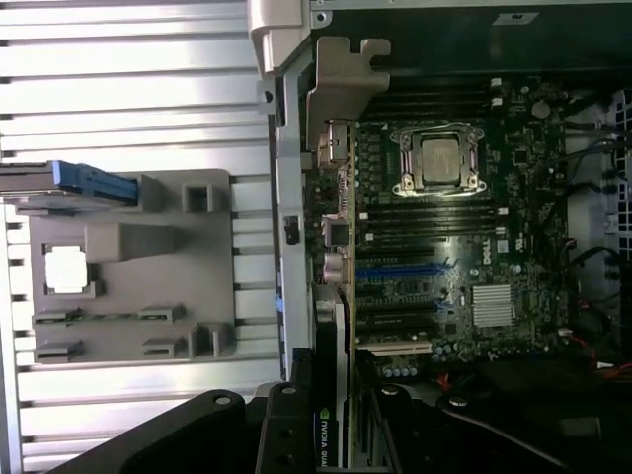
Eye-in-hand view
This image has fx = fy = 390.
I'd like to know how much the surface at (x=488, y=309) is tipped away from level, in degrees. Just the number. 1
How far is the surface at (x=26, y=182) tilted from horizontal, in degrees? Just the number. 2
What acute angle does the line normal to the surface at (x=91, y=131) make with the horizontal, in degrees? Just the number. 90
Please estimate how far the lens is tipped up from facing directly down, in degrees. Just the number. 1
